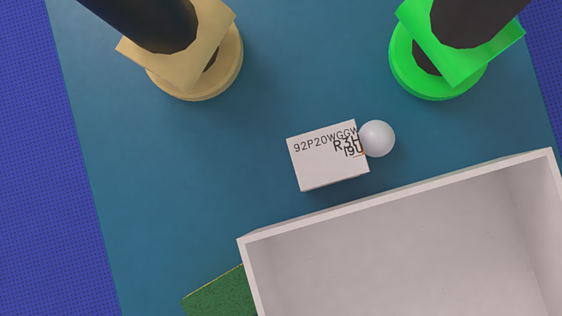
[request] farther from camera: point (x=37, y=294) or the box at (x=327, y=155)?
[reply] point (x=37, y=294)
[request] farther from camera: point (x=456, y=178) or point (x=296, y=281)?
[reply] point (x=296, y=281)
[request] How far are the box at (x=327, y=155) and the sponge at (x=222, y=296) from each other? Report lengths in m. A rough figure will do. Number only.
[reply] 0.20
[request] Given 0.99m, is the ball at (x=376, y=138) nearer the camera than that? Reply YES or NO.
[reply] YES
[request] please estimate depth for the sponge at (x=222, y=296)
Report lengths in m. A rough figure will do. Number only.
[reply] 0.75
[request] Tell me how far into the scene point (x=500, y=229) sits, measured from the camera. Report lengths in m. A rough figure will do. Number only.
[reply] 0.76
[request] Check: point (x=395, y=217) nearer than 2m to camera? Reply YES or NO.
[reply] YES
